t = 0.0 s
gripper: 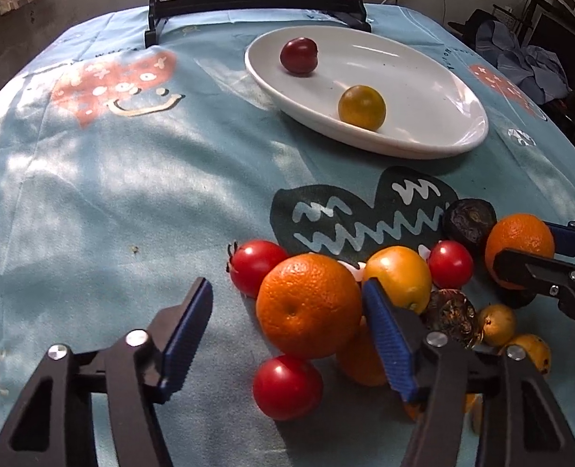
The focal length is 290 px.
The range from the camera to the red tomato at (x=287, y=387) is eleven centimetres.
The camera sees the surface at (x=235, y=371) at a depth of thirteen centimetres.
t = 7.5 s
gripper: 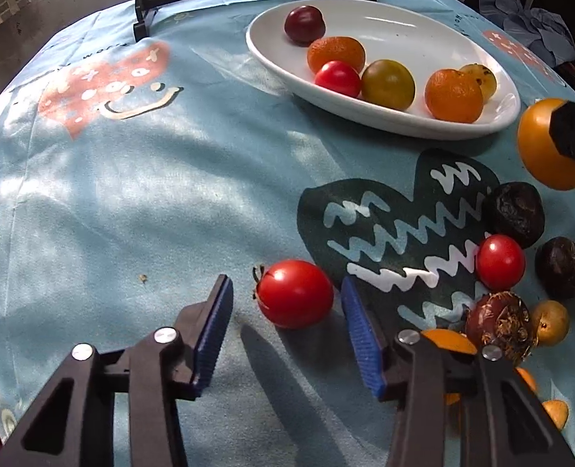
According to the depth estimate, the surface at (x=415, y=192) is sixteen centimetres from the camera.
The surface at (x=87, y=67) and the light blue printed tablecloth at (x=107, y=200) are twenty-one centimetres apart.
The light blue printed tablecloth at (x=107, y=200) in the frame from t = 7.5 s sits fifteen centimetres from the camera.
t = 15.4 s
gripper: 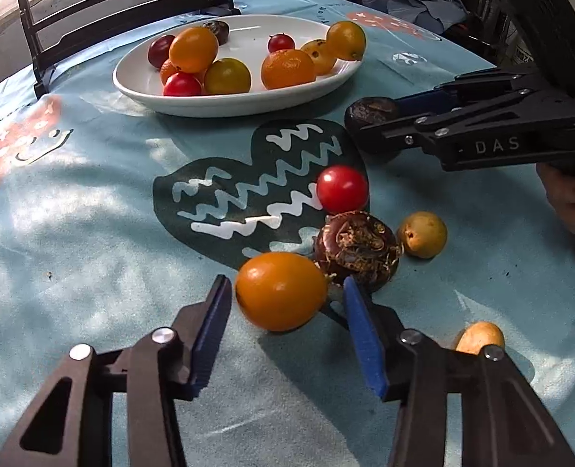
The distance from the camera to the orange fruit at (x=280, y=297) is eleven centimetres.
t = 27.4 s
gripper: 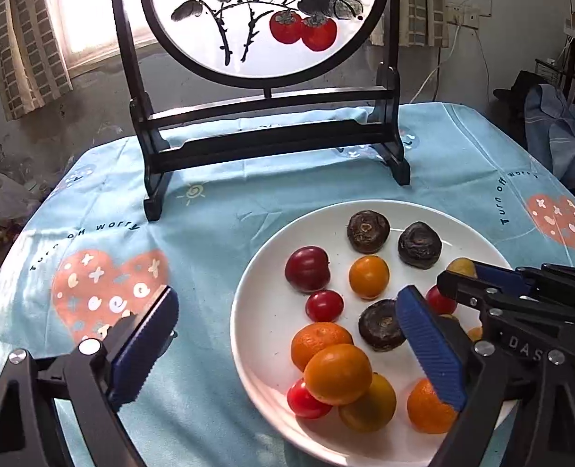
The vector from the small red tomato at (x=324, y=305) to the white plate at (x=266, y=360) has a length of six centimetres.
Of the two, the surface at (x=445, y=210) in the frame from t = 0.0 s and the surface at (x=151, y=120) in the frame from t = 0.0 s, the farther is the surface at (x=151, y=120) in the frame from t = 0.0 s.
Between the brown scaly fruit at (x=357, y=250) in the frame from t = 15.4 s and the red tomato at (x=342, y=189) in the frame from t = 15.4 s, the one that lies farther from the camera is the red tomato.
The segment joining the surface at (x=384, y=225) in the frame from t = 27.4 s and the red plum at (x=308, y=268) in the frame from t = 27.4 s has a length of ten centimetres.
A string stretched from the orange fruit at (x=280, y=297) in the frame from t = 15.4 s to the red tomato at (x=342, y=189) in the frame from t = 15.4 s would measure seven centimetres.
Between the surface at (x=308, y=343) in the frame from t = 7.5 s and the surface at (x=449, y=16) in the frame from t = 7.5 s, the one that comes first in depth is the surface at (x=308, y=343) in the frame from t = 7.5 s.
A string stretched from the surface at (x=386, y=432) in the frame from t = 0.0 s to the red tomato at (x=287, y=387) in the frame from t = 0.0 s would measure six centimetres.
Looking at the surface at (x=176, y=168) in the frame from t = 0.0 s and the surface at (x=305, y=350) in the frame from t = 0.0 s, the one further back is the surface at (x=176, y=168) in the frame from t = 0.0 s.
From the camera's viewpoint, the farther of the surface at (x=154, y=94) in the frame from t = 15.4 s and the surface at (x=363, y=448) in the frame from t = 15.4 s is the surface at (x=154, y=94) in the frame from t = 15.4 s.
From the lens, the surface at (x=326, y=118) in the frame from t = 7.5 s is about nineteen centimetres away.
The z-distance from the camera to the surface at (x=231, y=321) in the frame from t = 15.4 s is thirteen centimetres.
